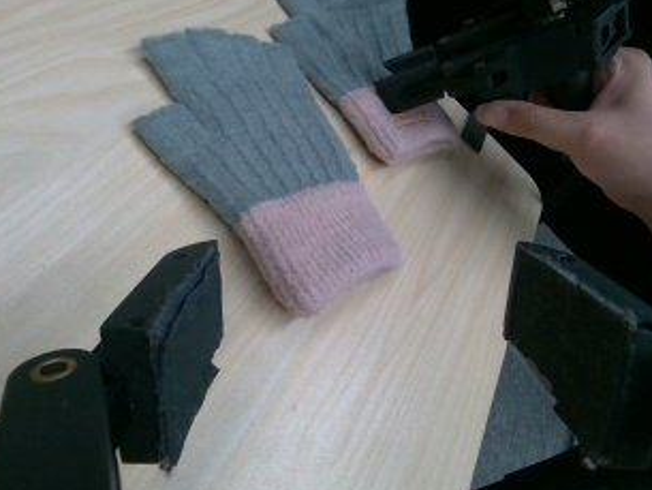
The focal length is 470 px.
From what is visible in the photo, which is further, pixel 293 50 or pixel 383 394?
pixel 293 50

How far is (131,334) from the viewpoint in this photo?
0.222 ft

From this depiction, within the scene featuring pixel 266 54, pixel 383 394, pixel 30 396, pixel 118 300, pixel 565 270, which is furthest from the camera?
pixel 266 54

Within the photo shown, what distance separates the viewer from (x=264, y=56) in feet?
0.866

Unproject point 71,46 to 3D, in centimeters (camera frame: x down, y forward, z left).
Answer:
(-9.0, 20.8, 11.5)

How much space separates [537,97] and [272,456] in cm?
25.5

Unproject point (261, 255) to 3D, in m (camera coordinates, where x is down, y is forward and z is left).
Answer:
(0.004, 0.194, 0.027)

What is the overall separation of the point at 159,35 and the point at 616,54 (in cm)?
26.0

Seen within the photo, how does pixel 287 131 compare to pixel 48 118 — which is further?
pixel 287 131

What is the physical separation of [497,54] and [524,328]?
0.679ft

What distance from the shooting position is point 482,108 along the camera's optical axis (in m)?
0.284

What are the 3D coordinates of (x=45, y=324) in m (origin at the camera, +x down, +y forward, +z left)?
(0.027, 0.154, 0.094)

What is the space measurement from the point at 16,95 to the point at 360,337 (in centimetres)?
17.9

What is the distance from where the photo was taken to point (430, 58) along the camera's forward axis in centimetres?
28.9

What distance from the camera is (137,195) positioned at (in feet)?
0.633

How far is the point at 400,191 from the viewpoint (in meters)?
0.288

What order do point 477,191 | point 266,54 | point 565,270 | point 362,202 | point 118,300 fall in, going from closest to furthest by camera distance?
1. point 565,270
2. point 118,300
3. point 362,202
4. point 266,54
5. point 477,191

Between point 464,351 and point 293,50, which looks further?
point 293,50

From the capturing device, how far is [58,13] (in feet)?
0.696

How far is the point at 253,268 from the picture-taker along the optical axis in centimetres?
20.6

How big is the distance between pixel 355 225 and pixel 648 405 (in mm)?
161

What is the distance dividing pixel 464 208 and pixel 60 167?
24.0cm

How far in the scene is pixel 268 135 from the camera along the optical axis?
0.233 meters
